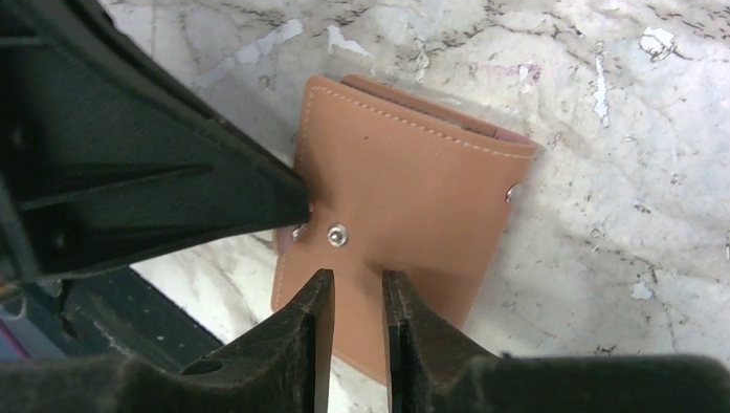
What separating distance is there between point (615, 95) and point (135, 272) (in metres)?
0.27

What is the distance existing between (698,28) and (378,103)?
0.288 feet

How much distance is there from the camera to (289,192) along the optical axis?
14.8 cm

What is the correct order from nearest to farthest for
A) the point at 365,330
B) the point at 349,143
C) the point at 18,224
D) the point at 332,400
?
the point at 18,224
the point at 349,143
the point at 365,330
the point at 332,400

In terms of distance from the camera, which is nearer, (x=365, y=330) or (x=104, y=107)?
(x=104, y=107)

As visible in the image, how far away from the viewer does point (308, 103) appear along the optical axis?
156mm

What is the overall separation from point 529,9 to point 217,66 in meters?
0.13

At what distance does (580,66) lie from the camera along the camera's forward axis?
0.426 ft

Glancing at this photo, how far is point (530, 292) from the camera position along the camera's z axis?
157 millimetres

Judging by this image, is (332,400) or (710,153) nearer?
(710,153)

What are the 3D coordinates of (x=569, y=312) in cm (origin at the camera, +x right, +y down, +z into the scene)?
(7.0, 3.6, 15.1)

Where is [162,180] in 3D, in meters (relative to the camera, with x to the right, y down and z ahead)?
(-0.059, -0.007, 0.135)

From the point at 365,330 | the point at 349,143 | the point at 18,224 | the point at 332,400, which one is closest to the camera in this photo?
the point at 18,224

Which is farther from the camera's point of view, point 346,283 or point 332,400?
point 332,400

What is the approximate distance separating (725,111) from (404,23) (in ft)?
0.32

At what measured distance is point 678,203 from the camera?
0.417 ft

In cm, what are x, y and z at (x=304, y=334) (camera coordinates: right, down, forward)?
(-1.2, 2.6, 9.2)

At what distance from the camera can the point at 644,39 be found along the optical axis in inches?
4.75

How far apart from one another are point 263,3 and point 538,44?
10.4 cm

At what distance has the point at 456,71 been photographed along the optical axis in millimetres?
148

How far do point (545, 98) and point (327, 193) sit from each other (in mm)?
78

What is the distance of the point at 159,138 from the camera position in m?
0.13

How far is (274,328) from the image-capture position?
93 millimetres
